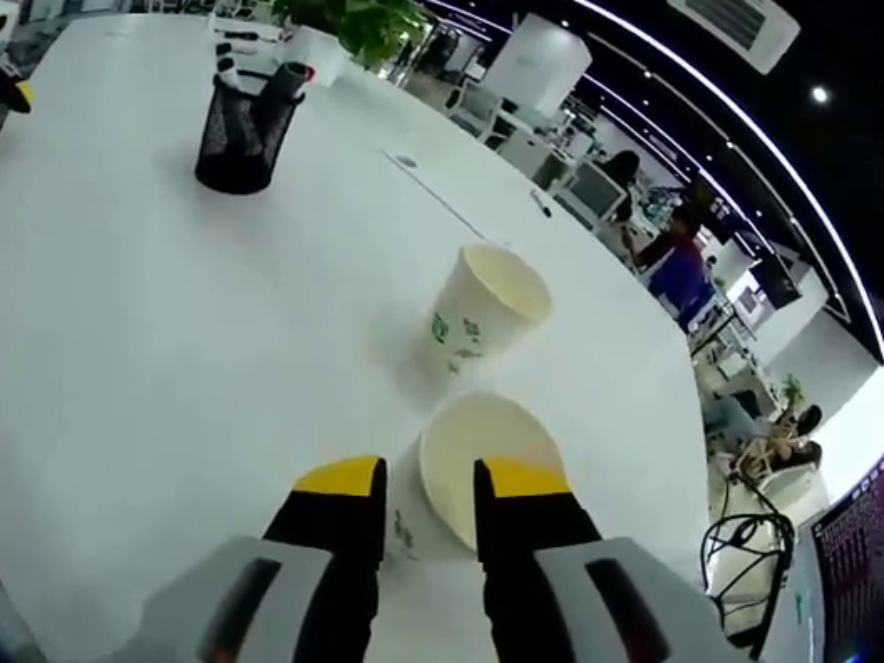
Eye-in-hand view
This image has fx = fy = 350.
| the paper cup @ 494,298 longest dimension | 92 millimeters |
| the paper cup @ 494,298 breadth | 59 millimeters |
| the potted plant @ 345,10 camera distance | 511 millimeters |
